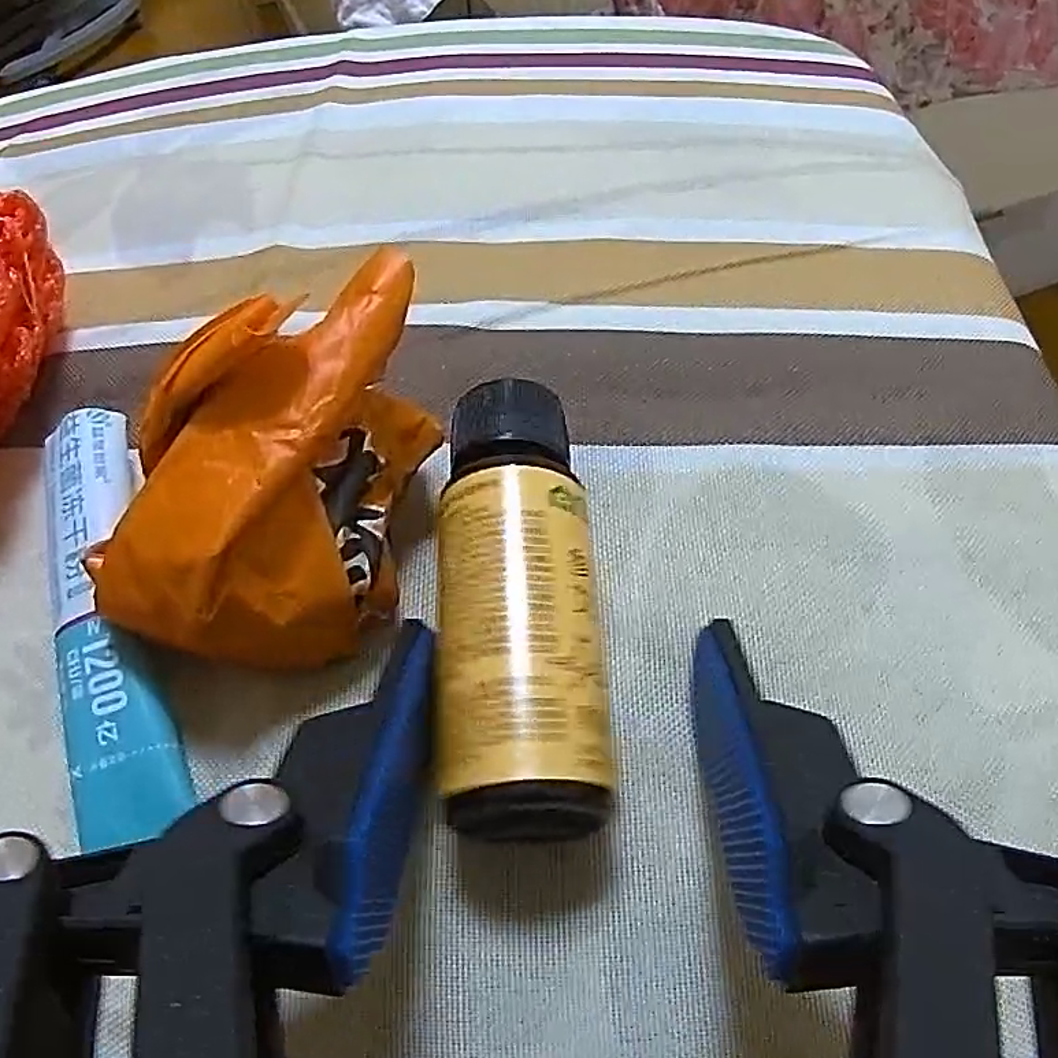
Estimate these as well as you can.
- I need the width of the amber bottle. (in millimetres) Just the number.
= 22
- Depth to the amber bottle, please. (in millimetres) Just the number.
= 107
